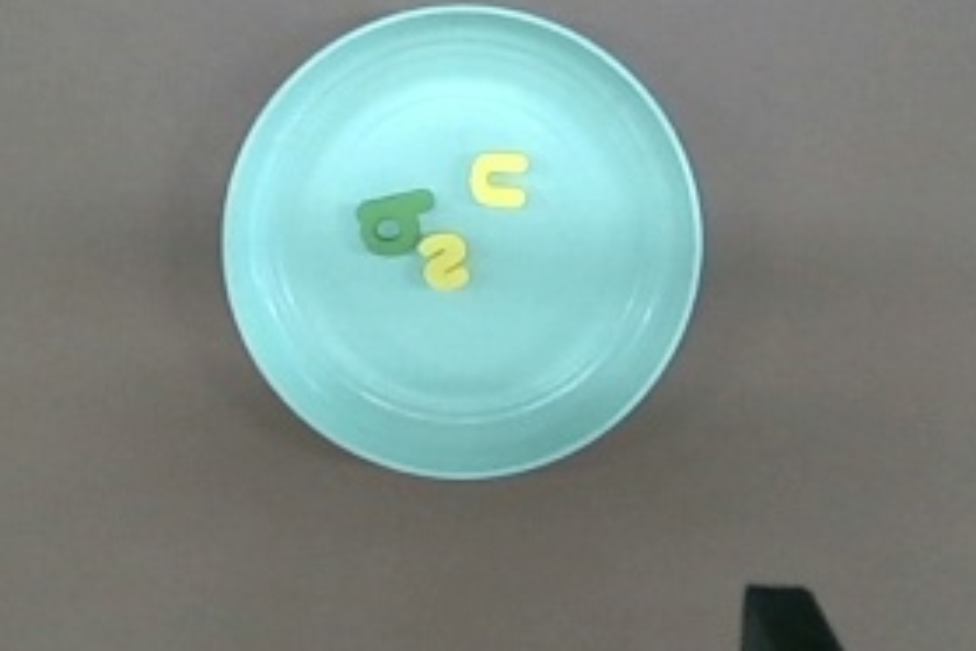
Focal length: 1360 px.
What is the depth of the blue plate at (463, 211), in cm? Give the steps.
Physical size ≈ 19.7 cm
Opposite edges: (225, 243), (701, 243)
Size in pixels = 701 − 225 = 476 px
Depth = focal length × physical size / size in pixels = 1360 × 19.7 / 476 = 56.3 cm
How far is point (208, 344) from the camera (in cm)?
59.0
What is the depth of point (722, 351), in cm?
58.7
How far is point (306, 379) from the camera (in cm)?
57.2
